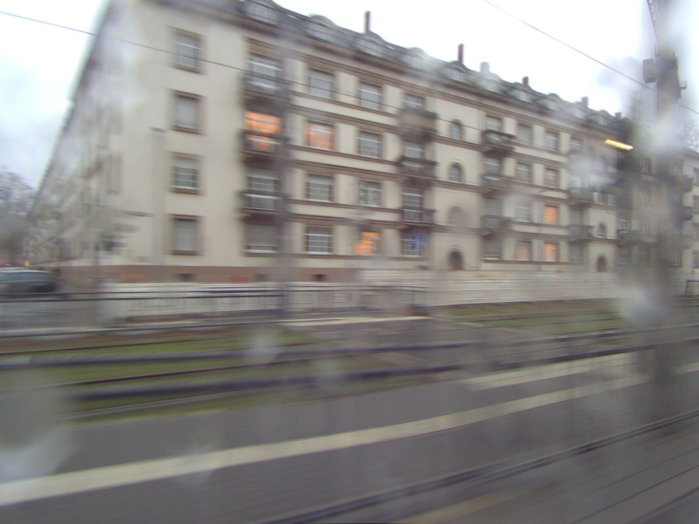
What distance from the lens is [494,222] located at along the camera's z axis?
34568mm

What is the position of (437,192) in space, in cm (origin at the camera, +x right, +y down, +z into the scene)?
(655, -490, 3151)

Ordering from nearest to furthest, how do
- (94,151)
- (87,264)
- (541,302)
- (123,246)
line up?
(541,302) < (123,246) < (94,151) < (87,264)

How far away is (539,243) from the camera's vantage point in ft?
121

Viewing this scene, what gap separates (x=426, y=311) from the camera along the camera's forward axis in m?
14.7

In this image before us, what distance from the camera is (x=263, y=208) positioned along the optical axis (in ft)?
80.5

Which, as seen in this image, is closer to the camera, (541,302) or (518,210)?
(541,302)

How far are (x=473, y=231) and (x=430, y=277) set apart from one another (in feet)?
50.1

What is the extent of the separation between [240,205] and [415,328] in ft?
41.1

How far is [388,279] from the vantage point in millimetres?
18457

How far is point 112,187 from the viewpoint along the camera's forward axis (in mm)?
23348

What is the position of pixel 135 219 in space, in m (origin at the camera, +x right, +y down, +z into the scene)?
(-10.84, -2.07, 22.28)

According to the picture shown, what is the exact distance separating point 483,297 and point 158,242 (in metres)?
16.4

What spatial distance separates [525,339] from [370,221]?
11188 mm

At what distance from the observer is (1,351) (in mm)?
7888

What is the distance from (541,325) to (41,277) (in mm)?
26364

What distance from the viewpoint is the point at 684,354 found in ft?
13.5

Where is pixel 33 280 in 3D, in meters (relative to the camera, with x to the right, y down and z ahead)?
(-17.67, 0.99, 24.78)

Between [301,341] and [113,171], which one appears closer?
[301,341]

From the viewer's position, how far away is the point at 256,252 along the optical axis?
82.5 feet

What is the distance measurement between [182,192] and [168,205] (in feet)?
3.16

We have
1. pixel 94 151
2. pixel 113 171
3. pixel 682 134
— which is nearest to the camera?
pixel 682 134

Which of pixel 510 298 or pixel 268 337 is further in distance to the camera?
pixel 510 298
